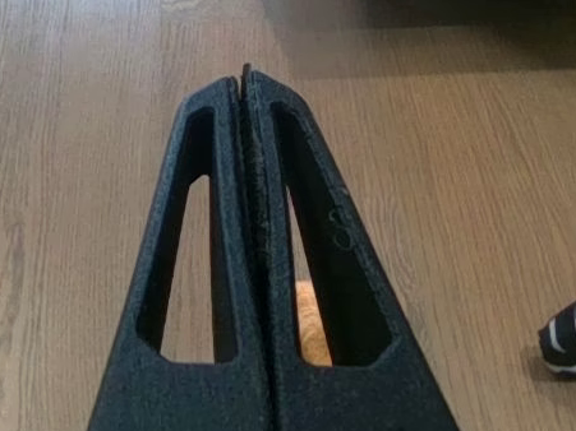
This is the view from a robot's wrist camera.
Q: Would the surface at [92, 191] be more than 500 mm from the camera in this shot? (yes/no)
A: yes
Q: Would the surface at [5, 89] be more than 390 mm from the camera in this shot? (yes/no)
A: yes
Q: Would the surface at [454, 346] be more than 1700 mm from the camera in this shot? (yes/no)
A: no
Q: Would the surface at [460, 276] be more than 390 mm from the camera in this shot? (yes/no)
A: yes
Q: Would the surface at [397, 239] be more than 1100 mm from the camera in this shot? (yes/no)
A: no
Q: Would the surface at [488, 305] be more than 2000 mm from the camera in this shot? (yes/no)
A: no
